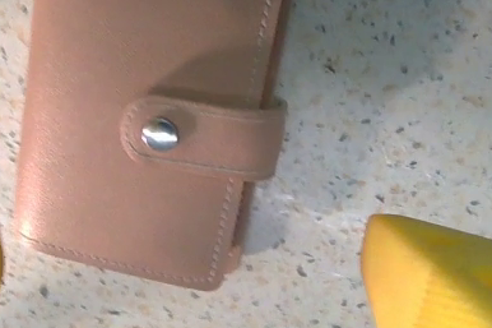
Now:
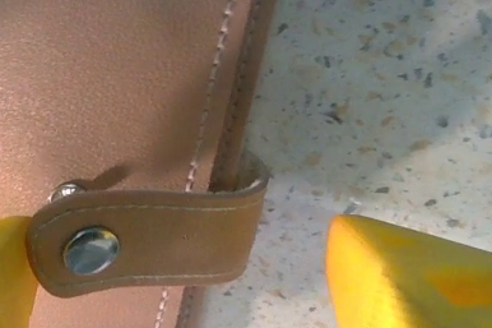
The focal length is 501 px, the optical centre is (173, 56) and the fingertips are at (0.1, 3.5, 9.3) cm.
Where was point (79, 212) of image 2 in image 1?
[155, 106]
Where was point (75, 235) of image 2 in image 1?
[151, 121]
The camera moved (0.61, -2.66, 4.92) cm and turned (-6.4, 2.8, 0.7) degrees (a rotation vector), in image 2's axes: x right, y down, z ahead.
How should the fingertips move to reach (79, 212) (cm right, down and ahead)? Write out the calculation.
Same point in image 1: (155, 106)
Lens distortion: small
Without the rotation = (155, 106) rotated by (6.4, -2.8, -0.7) degrees = (131, 50)
Shift in y = 50 − 212 = -162 px
Pixels from centre = 50 − 56 = -6 px
Depth = (focal length × move down − pixels from centre × move ahead) / shift = (501 × (-2.66) − (-6) × 4.92) / (-162) = (-1332.66 − (-29.52)) / (-162) = -1303.14 / (-162) = 8.0 cm
Right of the camera = (x − centre x) × depth / focal length = (79 − 173) × 8.0 / 501 = -1.5 cm
Down from the camera = (y − centre y) × depth / focal length = (212 − 56) × 8.0 / 501 = 2.5 cm
From the fingertips = (right, down, depth) − fingertips = (-1.5, 2.5, 8.0) − (0.1, 3.5, 9.3) = (-1.6, -1.0, -1.3) cm
If I closed now, would that point be between the fingertips? maybe
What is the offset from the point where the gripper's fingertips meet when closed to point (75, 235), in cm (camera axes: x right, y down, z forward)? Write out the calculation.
Same point in image 1: (151, 121)
Lens distortion: small
Without the rotation = (151, 121) rotated by (6.4, -2.8, -0.7) degrees = (127, 65)
Shift in y = 65 − 235 = -170 px
Pixels from centre = 65 − 56 = 9 px
Depth = (focal length × move down − pixels from centre × move ahead) / shift = (501 × (-2.66) − 9 × 4.92) / (-170) = (-1332.66 − 44.28) / (-170) = -1376.94 / (-170) = 8.1 cm
Right of the camera = (x − centre x) × depth / focal length = (75 − 173) × 8.1 / 501 = -1.6 cm
Down from the camera = (y − centre y) × depth / focal length = (235 − 56) × 8.1 / 501 = 2.9 cm
From the fingertips = (right, down, depth) − fingertips = (-1.6, 2.9, 8.1) − (0.1, 3.5, 9.3) = (-1.7, -0.6, -1.2) cm
If I closed now, would that point be between the fingertips? maybe
